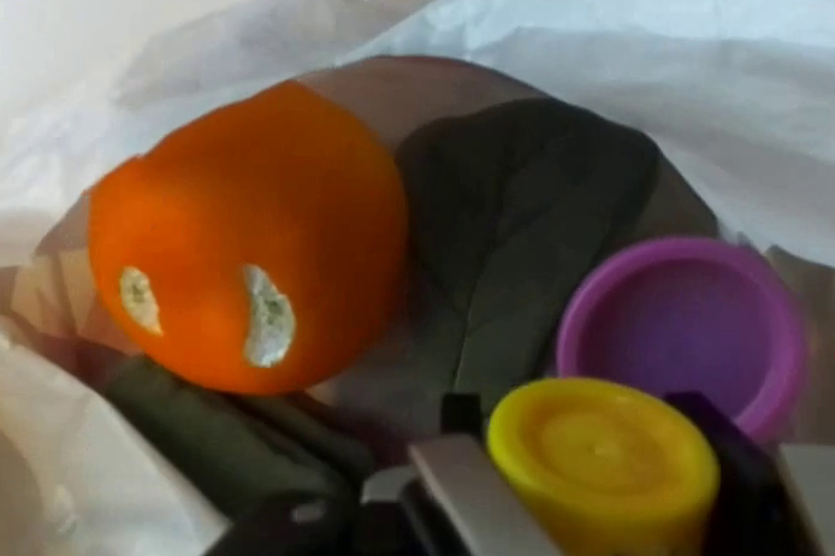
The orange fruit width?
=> 7.4 cm
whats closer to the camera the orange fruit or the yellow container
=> the yellow container
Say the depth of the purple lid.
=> 19.4 cm
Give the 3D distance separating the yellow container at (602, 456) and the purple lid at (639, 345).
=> 6.2 cm
